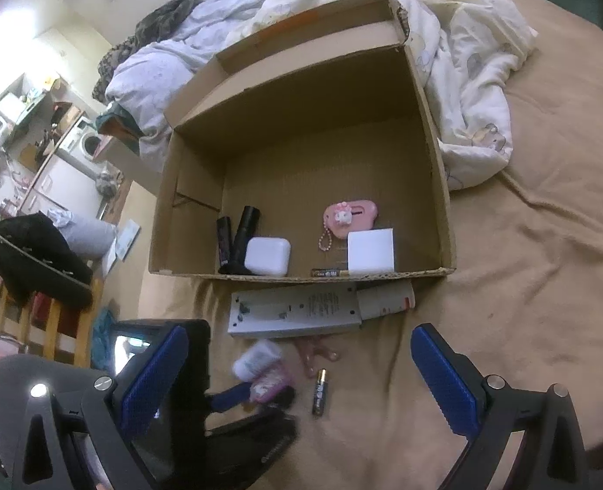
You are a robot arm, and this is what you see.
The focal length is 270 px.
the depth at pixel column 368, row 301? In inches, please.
8.4 in
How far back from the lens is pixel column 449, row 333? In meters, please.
0.184 m
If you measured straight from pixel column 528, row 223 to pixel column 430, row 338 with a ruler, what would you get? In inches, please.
7.6 in
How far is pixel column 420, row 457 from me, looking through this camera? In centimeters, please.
14.6 cm
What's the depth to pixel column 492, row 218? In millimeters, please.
205 mm
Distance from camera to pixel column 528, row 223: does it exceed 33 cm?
No
